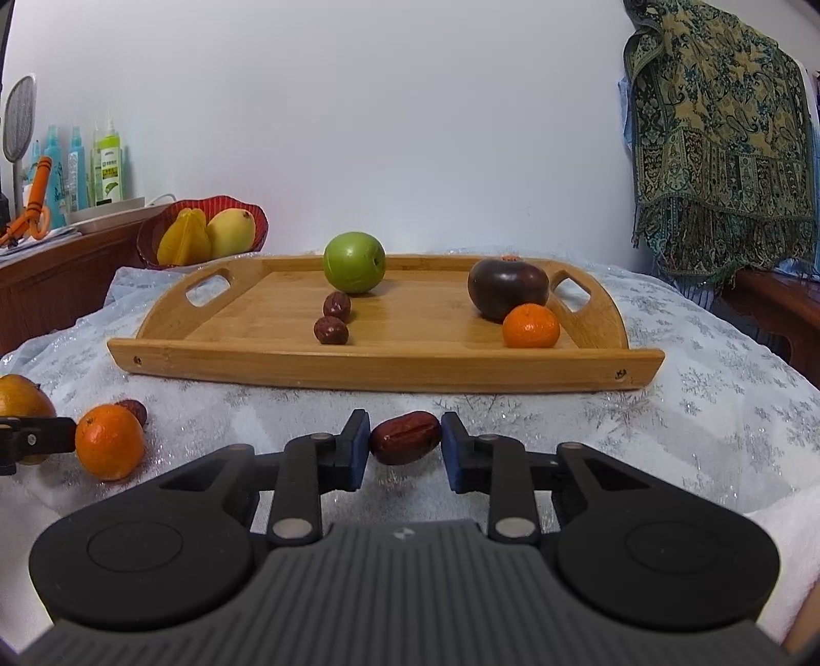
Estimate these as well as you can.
Input: The green apple — depth? Answer in millimetres. No need to be exact.
Output: 334 mm
Input: To grasp the green apple, what opening width is needed? Answer in millimetres. No need to be exact.
Output: 57 mm
Input: What depth does the camera see the dark fruit at (499,285) at? Answer in millimetres. No need to be exact.
Output: 278 mm
Input: Compute the norm of the vector from the dark fruit at (499,285) to the wooden tray at (419,334). Answer in millimetres. No need to be exact.
Output: 70 mm
